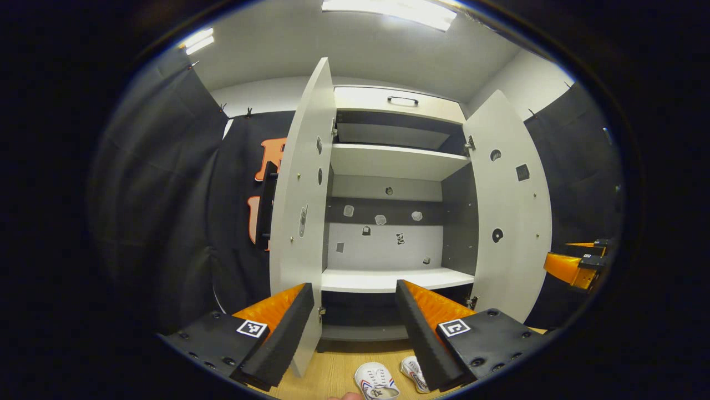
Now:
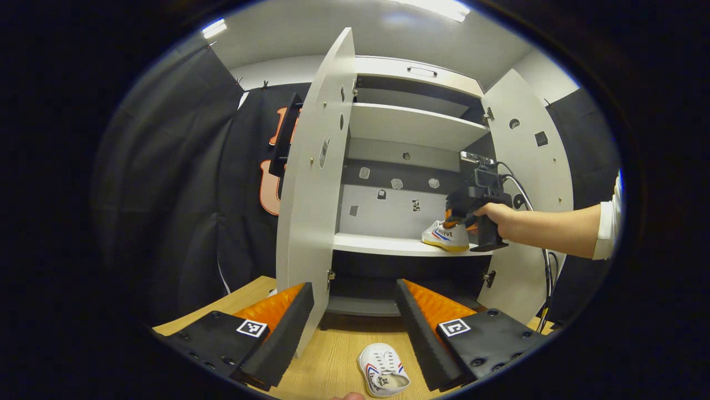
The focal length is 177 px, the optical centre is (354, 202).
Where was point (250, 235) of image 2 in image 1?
[243, 268]
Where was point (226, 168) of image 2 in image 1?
[214, 202]
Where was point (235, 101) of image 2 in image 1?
[219, 130]
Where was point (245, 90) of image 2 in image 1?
[229, 117]
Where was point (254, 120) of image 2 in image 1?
[239, 152]
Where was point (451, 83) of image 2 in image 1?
[431, 112]
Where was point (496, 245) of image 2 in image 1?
moved
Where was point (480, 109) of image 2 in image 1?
[461, 137]
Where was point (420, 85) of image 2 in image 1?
[400, 117]
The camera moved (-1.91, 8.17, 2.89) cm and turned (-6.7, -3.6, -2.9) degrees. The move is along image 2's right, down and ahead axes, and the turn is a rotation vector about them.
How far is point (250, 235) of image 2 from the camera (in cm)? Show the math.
Same point in image 1: (243, 268)
Lens distortion: too large to triangulate
Depth ≈ 84.0 cm
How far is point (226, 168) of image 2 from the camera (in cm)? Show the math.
Same point in image 1: (214, 202)
Lens distortion: too large to triangulate
Depth ≈ 75.9 cm
